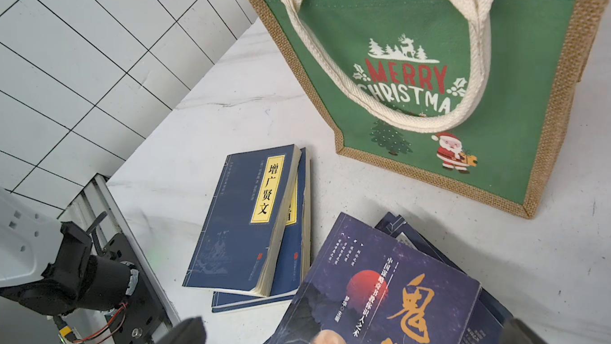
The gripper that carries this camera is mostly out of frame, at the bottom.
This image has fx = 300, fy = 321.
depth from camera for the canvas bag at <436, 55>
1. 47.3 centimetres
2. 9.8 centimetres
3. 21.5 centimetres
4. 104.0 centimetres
3.
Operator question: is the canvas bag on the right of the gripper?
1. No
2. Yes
2.
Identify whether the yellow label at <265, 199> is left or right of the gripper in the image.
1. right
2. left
2.
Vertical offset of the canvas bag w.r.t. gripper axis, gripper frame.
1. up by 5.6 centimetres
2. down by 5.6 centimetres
1.
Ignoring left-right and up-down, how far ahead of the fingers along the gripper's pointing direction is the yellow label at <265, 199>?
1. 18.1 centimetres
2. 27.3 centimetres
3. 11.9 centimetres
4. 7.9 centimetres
2.
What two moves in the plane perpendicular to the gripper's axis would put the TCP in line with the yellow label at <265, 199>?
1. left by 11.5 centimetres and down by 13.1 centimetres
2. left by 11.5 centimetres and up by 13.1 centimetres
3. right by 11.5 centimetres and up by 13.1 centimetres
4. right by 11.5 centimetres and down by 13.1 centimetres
1.
